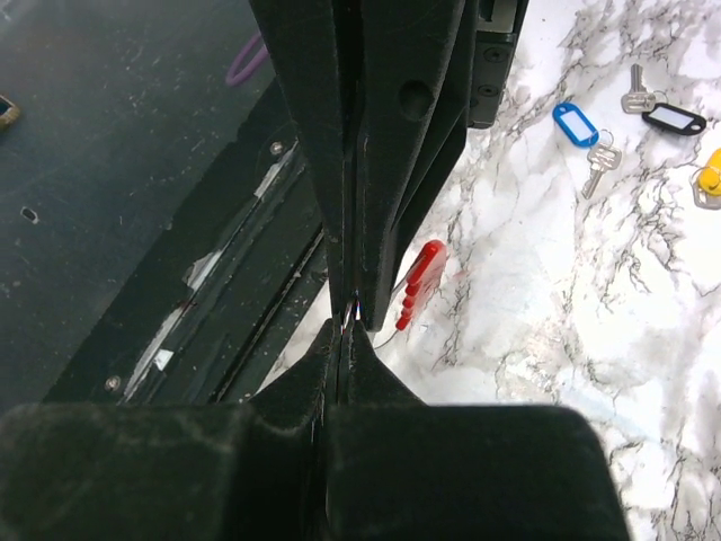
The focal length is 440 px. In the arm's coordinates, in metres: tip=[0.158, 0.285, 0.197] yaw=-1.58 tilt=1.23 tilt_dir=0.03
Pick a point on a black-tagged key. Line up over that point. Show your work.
Black-tagged key: at (674, 117)
Going straight down, the gripper lands at: (383, 388)
Offset right in the picture ≈ 0.244 m
Offset up in the picture ≈ 0.205 m
Picture right, in the arm's axes = (cos(yaw), sin(yaw)) = (cos(-1.58), sin(-1.58)) = (-0.009, -1.000)
Picture up, in the arm's axes = (-sin(yaw), cos(yaw)) = (1.000, -0.009)
Move = offset right · picture right + offset up · picture up = 0.244 · (-0.009, -1.000) + 0.205 · (1.000, -0.009) = (0.203, -0.246) m
Goal = tip + move = (0.158, 0.285) + (0.203, -0.246) = (0.361, 0.039) m
Length of the move = √(0.203² + (-0.246)²) = 0.319 m
Lined up to begin with (within 0.02 m)? 0.319 ≥ 0.02, so no
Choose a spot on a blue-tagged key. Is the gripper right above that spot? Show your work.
Blue-tagged key: at (573, 123)
Going straight down, the gripper lands at: (383, 388)
Offset right in the picture ≈ 0.169 m
Offset up in the picture ≈ 0.214 m
Picture right, in the arm's axes = (cos(yaw), sin(yaw)) = (cos(-1.58), sin(-1.58)) = (-0.009, -1.000)
Picture up, in the arm's axes = (-sin(yaw), cos(yaw)) = (1.000, -0.009)
Move = offset right · picture right + offset up · picture up = 0.169 · (-0.009, -1.000) + 0.214 · (1.000, -0.009) = (0.212, -0.171) m
Goal = tip + move = (0.158, 0.285) + (0.212, -0.171) = (0.370, 0.114) m
Length of the move = √(0.212² + (-0.171)²) = 0.272 m
Lined up (within 0.02 m)? 0.272 ≥ 0.02, so no
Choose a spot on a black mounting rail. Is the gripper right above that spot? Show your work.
Black mounting rail: at (168, 281)
Going straight down, the gripper lands at: (383, 388)
Offset right in the picture ≈ -0.178 m
Offset up in the picture ≈ 0.091 m
Picture right, in the arm's axes = (cos(yaw), sin(yaw)) = (cos(-1.58), sin(-1.58)) = (-0.009, -1.000)
Picture up, in the arm's axes = (-sin(yaw), cos(yaw)) = (1.000, -0.009)
Move = offset right · picture right + offset up · picture up = -0.178 · (-0.009, -1.000) + 0.091 · (1.000, -0.009) = (0.093, 0.177) m
Goal = tip + move = (0.158, 0.285) + (0.093, 0.177) = (0.251, 0.462) m
Length of the move = √(0.093² + 0.177²) = 0.200 m
Lined up (within 0.02 m)? 0.200 ≥ 0.02, so no
